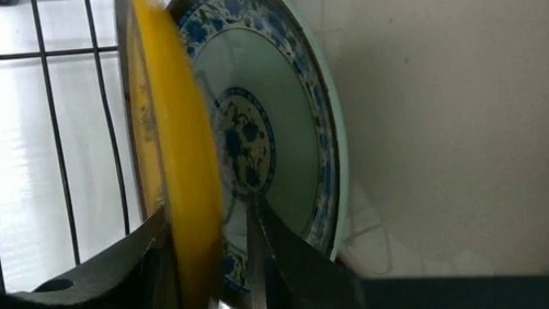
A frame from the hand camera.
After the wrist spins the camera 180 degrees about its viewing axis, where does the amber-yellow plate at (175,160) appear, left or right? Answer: Right
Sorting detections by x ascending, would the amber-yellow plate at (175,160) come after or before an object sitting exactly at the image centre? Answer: Before
